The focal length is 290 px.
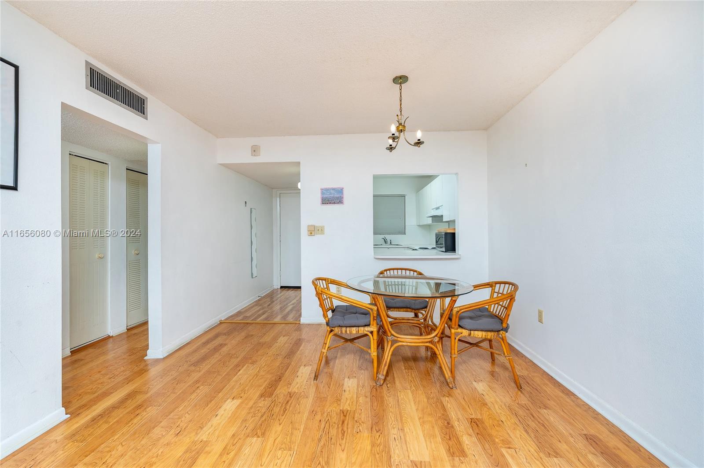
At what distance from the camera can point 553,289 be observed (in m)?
2.47

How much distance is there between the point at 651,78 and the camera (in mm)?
1601

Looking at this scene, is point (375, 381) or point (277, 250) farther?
point (277, 250)

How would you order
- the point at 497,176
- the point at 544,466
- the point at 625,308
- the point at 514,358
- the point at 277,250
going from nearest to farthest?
the point at 544,466
the point at 625,308
the point at 514,358
the point at 497,176
the point at 277,250

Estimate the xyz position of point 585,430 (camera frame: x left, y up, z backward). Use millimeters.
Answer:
(-1400, -1177, -1755)

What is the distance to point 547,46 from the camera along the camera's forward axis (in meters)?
2.08

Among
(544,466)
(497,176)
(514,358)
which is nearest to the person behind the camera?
(544,466)

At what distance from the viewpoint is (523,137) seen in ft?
9.53

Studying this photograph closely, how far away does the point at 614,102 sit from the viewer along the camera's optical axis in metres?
1.84

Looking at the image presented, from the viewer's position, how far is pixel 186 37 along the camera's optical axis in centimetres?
194

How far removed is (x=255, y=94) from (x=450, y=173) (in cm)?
254

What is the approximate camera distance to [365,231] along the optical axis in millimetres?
3939

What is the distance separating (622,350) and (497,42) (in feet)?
7.07

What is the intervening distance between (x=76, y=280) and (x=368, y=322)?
10.6 feet

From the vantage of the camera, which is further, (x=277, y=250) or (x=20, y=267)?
(x=277, y=250)

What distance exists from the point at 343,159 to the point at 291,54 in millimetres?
1865

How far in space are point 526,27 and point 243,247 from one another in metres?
4.41

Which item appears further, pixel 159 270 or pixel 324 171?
pixel 324 171

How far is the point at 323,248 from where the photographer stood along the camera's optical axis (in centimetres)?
398

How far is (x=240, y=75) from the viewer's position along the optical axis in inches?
95.4

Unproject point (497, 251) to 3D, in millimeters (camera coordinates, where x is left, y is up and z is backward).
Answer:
(-1760, -208, -3549)

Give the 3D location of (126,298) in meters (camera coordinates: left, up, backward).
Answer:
(2.92, -0.83, -3.79)

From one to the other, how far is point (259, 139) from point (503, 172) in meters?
3.13
